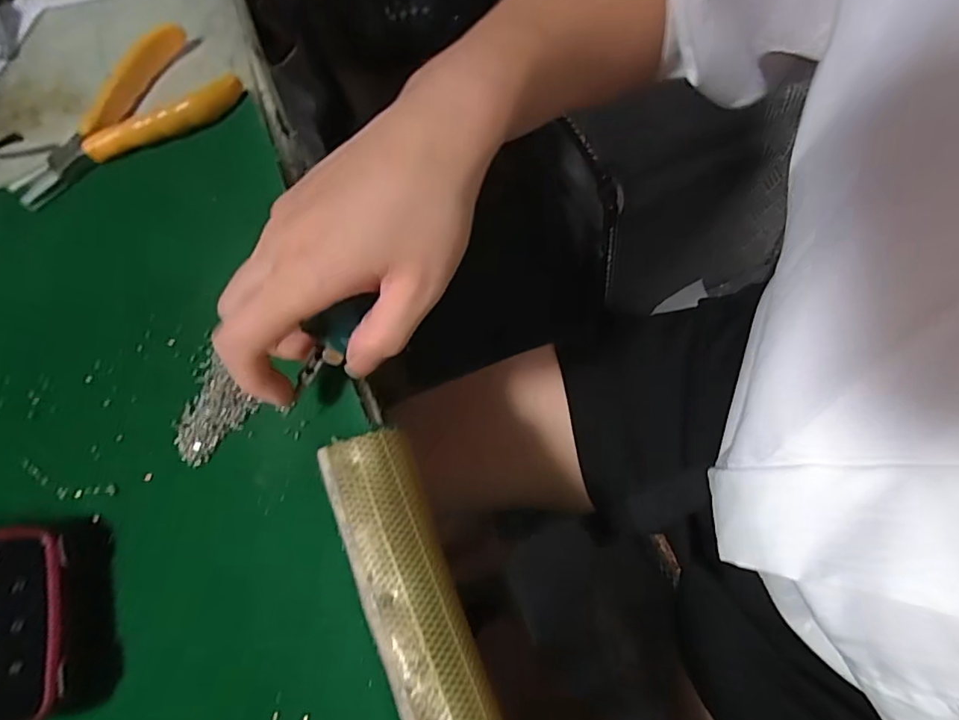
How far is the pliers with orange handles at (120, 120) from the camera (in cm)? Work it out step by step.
Opposite edges: (26, 208), (193, 40)
Real size ≈ 14.9 cm
Size in the image = sqrt((193 - 26)^2 + (208 - 40)^2) = 237 px
Focal length ≈ 520 px
Depth = focal length * real size / size in the image = 520 * 14.9 / 237 = 32.7 cm
